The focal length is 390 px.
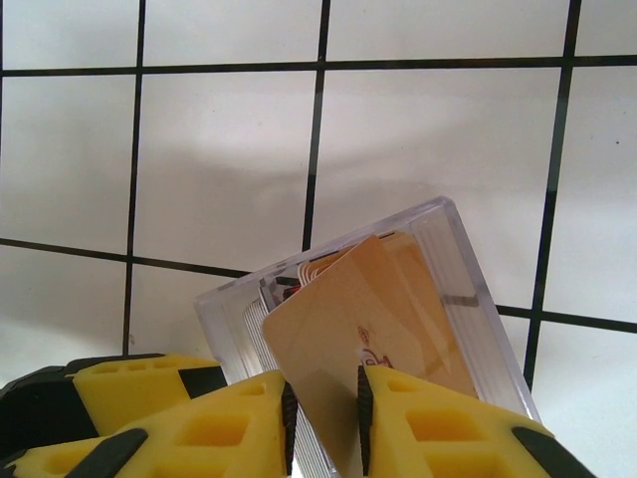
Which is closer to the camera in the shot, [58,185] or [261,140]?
[261,140]

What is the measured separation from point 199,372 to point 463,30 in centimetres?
18.0

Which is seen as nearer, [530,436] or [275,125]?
[530,436]

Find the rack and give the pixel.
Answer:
(458, 259)

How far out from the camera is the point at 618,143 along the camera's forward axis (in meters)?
0.148

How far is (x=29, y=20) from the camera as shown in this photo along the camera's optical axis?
0.224 metres

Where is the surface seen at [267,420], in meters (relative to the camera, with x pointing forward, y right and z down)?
(0.067, -0.009, 0.030)

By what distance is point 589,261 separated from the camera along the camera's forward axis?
15.3cm

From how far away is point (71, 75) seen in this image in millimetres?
218

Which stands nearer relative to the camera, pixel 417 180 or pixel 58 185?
pixel 417 180

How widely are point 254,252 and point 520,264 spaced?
0.118 meters

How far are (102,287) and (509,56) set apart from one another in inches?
9.07

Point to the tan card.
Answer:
(348,310)

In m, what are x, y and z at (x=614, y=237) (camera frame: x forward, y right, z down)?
(0.150, 0.114, -0.002)

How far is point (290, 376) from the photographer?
0.084 m

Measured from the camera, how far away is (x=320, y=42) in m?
0.178

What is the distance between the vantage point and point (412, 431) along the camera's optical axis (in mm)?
63

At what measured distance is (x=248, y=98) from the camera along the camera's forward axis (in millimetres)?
189

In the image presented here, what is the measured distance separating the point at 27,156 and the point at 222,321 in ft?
0.511
